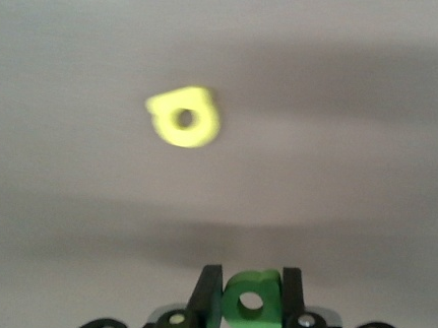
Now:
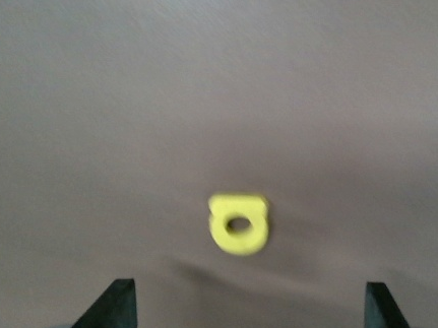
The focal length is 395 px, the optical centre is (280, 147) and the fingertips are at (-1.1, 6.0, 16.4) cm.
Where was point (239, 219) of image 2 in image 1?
[185, 112]
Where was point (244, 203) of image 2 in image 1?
[182, 95]
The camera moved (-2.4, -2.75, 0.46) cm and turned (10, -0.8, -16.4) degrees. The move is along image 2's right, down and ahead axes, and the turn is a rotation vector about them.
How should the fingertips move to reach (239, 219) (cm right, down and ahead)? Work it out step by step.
In image 1: (185, 112)
Lens distortion: small
Corrected for the turn = (185, 112) rotated by (-10, 0.8, 16.4) degrees = (195, 156)
Disparity in y = 156 − 219 = -63 px
Pixels from centre = 156 − 147 = 9 px
Depth = (focal length × move down − pixels from centre × move ahead) ÷ disparity = (395 × (-2.75) − 9 × 0.46) ÷ (-63) = (-1086.25 − 4.14) ÷ (-63) = -1090.39 ÷ (-63) = 17.3 cm
Right of the camera = (x − centre x) × depth ÷ focal length = (239 − 280) × 17.3 ÷ 395 = -1.8 cm
Down from the camera = (y − centre y) × depth ÷ focal length = (219 − 147) × 17.3 ÷ 395 = 3.2 cm
From the fingertips = (right, down, depth) − fingertips = (-1.8, 3.2, 17.3) − (-1.1, 6.0, 16.4) = (-0.7, -2.8, 0.9) cm
Between the fingers? no
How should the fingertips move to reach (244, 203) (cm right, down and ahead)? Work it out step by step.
In image 1: (182, 95)
Lens distortion: small
Corrected for the turn = (182, 95) rotated by (-10, 0.8, 16.4) degrees = (198, 139)
Disparity in y = 139 − 203 = -64 px
Pixels from centre = 139 − 147 = -8 px
Depth = (focal length × move down − pixels from centre × move ahead) ÷ disparity = (395 × (-2.75) − (-8) × 0.46) ÷ (-64) = (-1086.25 − (-3.68)) ÷ (-64) = -1082.57 ÷ (-64) = 16.9 cm
Right of the camera = (x − centre x) × depth ÷ focal length = (244 − 280) × 16.9 ÷ 395 = -1.5 cm
Down from the camera = (y − centre y) × depth ÷ focal length = (203 − 147) × 16.9 ÷ 395 = 2.4 cm
From the fingertips = (right, down, depth) − fingertips = (-1.5, 2.4, 16.9) − (-1.1, 6.0, 16.4) = (-0.4, -3.6, 0.5) cm
Between the fingers? no
